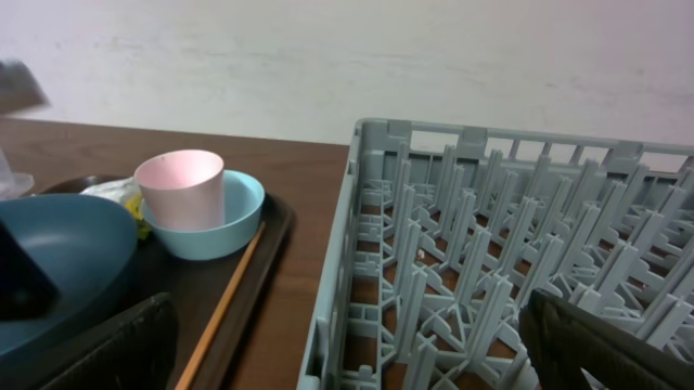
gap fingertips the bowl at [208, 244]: 10.4 inches
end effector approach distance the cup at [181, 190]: 7.8 inches
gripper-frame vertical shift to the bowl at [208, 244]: down: 4.3 inches
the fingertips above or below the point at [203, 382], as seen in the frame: above
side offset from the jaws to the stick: left: 4.1 inches
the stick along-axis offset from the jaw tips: 5.6 inches
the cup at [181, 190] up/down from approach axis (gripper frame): down: 1.9 inches
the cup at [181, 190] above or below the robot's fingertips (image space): above
